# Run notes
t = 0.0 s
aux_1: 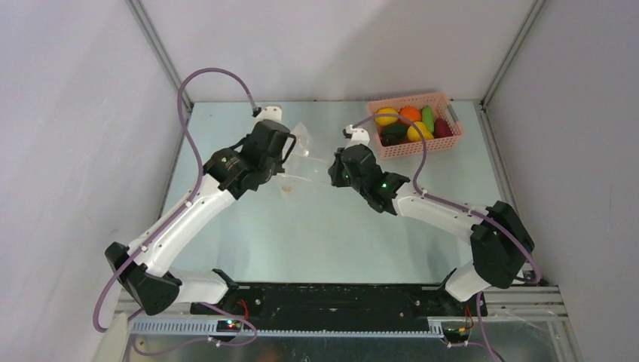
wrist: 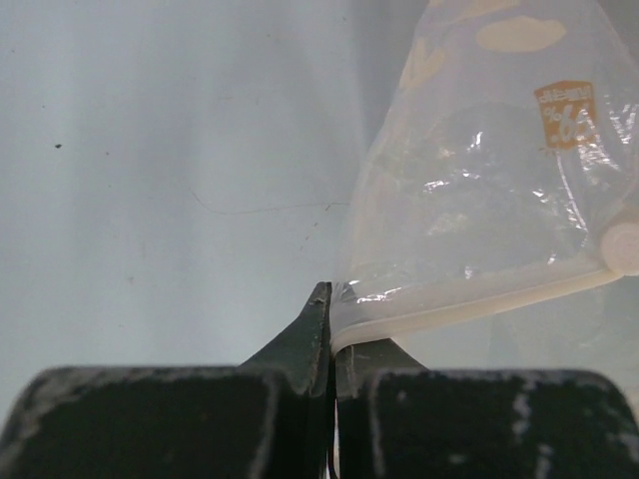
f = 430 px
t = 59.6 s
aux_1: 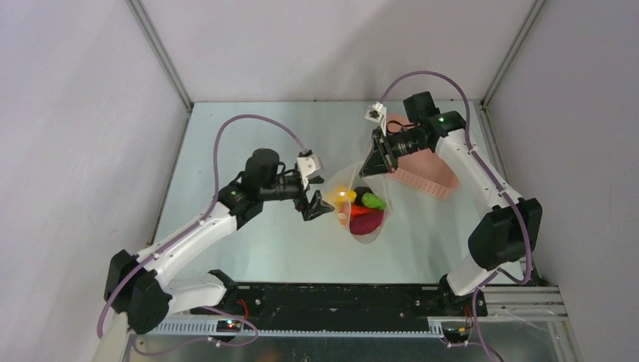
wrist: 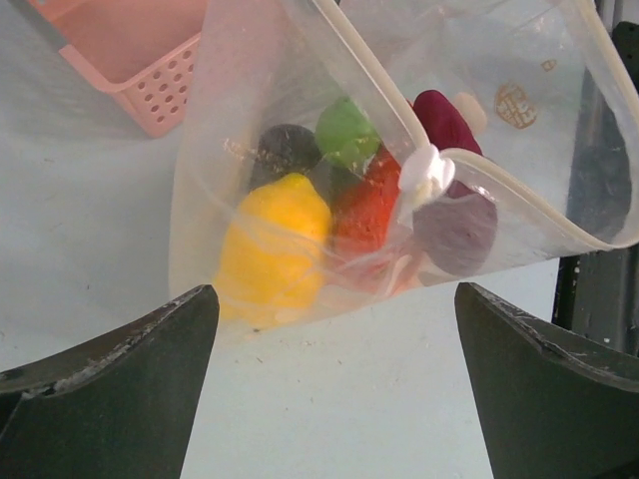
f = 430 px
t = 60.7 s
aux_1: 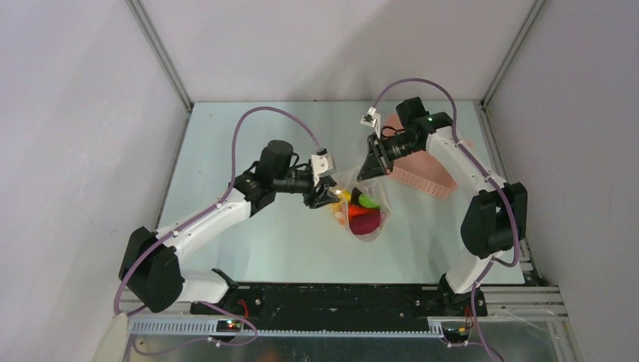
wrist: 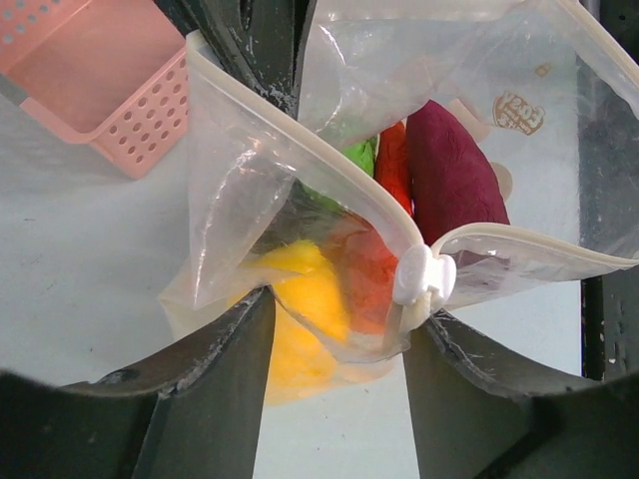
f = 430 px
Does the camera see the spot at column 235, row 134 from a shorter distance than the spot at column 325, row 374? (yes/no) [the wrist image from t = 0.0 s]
no
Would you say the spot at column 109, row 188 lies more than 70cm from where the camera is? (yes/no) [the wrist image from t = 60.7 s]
no
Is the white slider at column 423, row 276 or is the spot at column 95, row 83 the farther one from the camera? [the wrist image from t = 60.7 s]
the spot at column 95, row 83
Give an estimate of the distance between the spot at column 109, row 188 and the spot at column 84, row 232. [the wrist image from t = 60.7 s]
about 4.4cm
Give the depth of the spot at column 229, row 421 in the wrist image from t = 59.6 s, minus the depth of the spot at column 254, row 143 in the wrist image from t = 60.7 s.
19.9cm
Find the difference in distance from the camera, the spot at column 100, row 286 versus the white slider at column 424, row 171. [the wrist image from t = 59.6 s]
about 23.9cm
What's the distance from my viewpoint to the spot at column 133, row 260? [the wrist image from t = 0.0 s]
about 43.1cm
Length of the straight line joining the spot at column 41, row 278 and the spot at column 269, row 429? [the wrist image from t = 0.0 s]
about 49.1cm
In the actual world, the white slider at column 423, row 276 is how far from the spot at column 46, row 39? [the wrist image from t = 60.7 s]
about 49.0cm
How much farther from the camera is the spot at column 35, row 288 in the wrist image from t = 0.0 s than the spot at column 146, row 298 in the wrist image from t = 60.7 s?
9.4cm
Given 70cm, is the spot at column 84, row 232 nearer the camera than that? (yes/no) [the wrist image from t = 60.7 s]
yes
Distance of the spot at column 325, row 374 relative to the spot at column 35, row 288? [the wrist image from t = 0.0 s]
about 46.2cm
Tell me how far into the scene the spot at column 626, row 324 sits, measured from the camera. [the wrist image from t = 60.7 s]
about 31.8cm
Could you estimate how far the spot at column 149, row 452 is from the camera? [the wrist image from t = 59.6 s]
about 10.0cm
